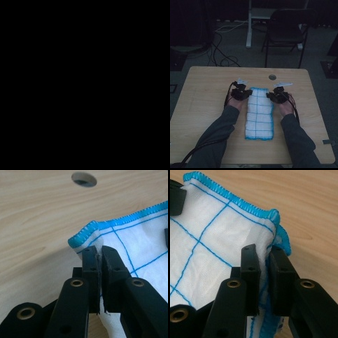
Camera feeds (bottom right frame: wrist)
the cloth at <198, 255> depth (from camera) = 12 cm
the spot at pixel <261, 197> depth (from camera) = 24 cm
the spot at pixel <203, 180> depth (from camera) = 12 cm
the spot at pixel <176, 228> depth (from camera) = 13 cm
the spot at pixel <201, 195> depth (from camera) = 13 cm
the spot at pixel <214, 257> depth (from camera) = 11 cm
